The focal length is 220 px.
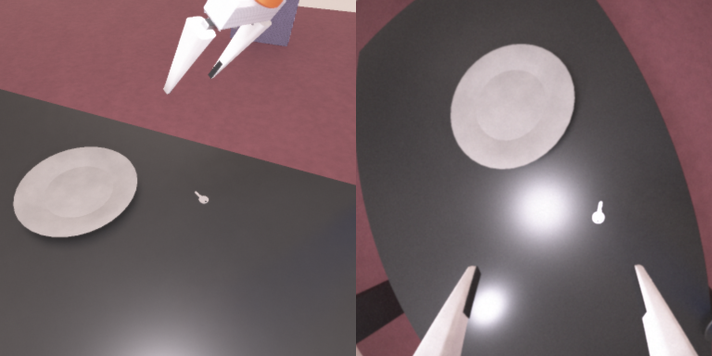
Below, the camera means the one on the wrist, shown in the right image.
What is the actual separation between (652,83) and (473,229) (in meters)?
1.167

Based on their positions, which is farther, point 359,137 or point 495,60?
point 359,137

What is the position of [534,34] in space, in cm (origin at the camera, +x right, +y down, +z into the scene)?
(-0.7, -30.2, 39.1)

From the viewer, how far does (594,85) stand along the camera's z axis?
36.1 cm

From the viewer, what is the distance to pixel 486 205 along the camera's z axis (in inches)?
16.40

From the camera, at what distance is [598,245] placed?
36.1 centimetres

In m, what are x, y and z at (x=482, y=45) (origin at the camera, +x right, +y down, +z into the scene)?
(-0.126, -0.298, 0.424)

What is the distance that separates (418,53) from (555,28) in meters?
0.382

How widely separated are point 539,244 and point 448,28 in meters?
0.574

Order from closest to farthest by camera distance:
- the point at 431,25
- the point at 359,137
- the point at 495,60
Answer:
the point at 495,60 → the point at 431,25 → the point at 359,137

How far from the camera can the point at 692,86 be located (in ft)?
3.096

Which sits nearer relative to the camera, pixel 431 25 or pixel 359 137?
pixel 431 25

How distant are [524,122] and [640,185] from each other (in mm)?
236

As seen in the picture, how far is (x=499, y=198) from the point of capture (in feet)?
1.343

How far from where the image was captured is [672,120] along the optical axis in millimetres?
989

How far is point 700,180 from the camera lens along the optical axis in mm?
948

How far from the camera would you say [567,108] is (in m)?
0.358

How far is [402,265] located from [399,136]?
343 millimetres

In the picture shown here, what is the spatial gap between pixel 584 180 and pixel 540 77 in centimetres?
20.9

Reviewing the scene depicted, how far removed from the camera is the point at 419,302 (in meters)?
0.483

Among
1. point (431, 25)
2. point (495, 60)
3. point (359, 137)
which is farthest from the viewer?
point (359, 137)

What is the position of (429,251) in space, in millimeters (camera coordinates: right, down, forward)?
(-255, 173, 462)
